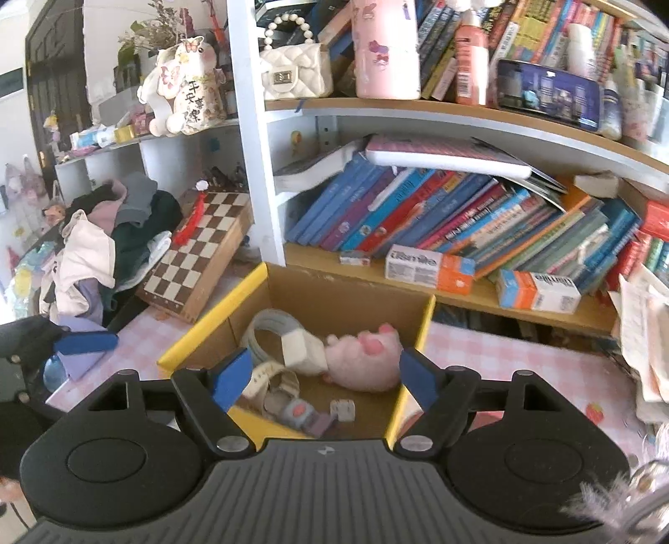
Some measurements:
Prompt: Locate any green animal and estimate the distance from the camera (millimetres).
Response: I don't see the green animal anywhere in the frame.

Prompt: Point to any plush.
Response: (364,360)

